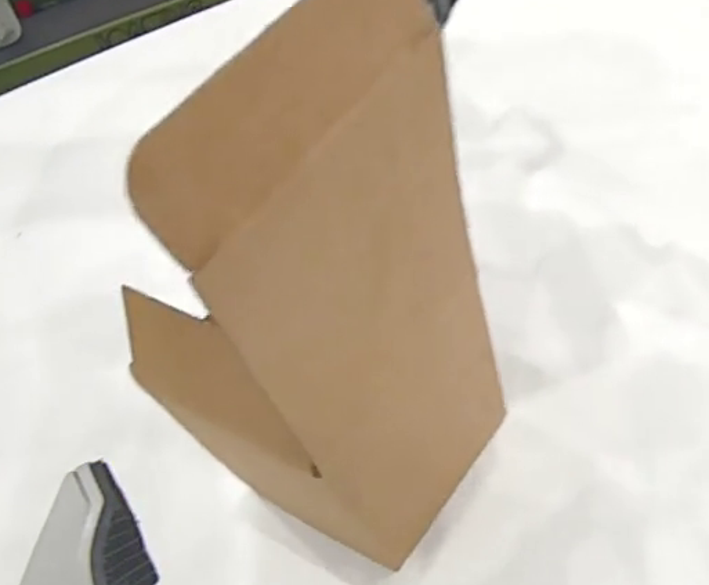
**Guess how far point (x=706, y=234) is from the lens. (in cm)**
It's about 30.3 centimetres away.

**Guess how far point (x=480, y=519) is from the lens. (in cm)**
It's about 24.2 centimetres away.

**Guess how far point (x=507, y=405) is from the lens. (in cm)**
It's about 27.3 centimetres away.

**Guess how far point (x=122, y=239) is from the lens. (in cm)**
It's about 42.9 centimetres away.

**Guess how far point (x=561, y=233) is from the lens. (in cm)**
It's about 33.1 centimetres away.

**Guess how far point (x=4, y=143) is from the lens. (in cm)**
It's about 55.3 centimetres away.

